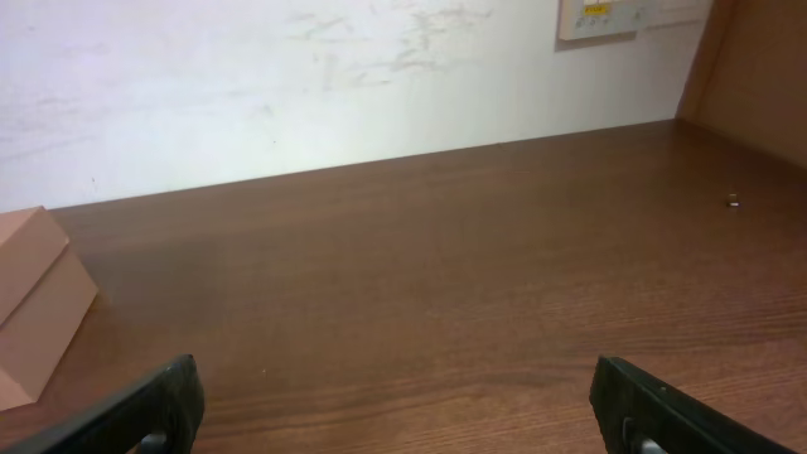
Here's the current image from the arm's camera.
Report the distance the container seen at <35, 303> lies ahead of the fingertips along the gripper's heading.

~197 mm

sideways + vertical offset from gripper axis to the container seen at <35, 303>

left by 295 mm and down by 122 mm

